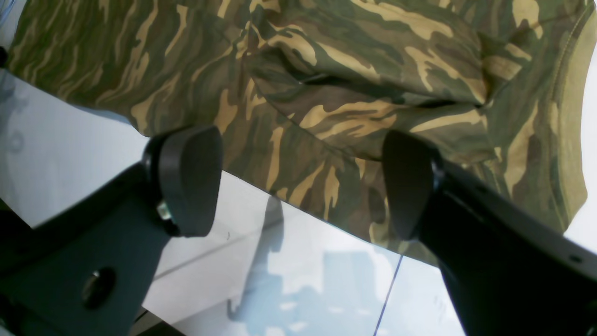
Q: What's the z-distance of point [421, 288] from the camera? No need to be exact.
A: About 192 millimeters
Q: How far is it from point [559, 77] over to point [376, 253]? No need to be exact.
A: About 184 millimeters
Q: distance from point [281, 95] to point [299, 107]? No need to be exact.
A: About 22 millimeters
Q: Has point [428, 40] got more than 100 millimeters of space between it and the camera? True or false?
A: True
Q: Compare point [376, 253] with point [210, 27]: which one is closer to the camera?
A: Point [376, 253]
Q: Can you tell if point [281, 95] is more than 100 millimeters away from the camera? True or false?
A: True
